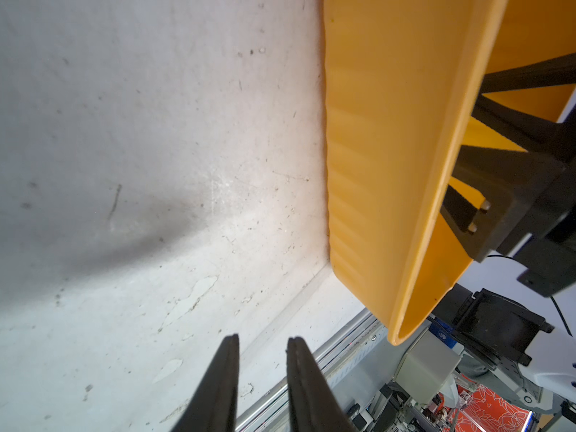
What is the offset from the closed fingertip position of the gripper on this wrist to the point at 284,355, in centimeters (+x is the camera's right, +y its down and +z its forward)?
(0.4, 7.1, 13.1)

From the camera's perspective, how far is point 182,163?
0.296 ft

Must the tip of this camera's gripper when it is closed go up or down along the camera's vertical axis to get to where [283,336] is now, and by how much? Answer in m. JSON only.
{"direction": "down", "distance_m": 0.046}

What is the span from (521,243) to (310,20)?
14.3cm

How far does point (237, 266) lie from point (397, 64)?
111 mm

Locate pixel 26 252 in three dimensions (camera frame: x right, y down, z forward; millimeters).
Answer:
(-83, 11, 70)

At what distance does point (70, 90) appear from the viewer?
0.061 m

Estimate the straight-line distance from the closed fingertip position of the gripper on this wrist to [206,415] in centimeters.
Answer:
3.9

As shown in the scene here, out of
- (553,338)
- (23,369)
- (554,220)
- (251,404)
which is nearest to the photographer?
(23,369)

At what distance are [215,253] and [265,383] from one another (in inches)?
6.65

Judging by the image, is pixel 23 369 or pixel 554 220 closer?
pixel 23 369

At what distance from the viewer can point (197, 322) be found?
134 mm

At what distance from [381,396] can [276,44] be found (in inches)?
36.11

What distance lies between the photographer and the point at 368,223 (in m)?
0.128

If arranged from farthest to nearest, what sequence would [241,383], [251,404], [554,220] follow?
[251,404] → [241,383] → [554,220]

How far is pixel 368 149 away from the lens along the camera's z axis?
10.7 centimetres

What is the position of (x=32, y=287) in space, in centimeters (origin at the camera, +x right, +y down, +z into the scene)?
(-8.7, 2.3, 7.5)

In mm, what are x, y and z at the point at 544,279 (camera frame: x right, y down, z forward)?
(130, 30, 137)

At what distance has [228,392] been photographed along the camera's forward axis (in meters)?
0.070

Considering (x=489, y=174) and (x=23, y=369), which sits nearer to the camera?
(x=23, y=369)

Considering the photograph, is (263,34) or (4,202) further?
(263,34)

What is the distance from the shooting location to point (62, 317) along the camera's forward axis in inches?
3.37

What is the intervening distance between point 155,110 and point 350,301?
25.8cm

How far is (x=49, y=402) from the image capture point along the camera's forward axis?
0.096 m

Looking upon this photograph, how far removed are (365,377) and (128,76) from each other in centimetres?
61.8

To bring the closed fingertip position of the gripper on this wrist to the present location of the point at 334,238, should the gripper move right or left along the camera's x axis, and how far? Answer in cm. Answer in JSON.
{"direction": "right", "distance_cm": 4.0}

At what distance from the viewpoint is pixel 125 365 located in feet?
0.376
